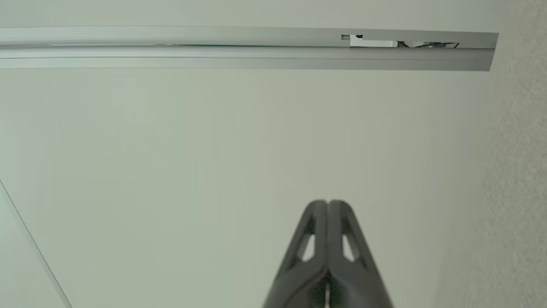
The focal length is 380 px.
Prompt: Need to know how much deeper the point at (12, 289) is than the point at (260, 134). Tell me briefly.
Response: By about 0.353 m.

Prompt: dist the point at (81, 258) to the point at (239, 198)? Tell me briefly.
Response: Best guess: 0.472 m.

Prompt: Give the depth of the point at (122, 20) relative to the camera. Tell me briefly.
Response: Around 0.701 m.

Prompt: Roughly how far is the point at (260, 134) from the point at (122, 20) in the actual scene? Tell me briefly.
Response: Roughly 0.299 m in a straight line.

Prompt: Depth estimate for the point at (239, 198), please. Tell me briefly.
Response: The point at (239, 198) sits about 0.853 m away.

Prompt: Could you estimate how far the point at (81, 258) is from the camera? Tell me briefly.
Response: Roughly 1.018 m from the viewpoint.

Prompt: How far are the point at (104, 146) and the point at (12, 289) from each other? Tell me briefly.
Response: It comes to 0.611 m.

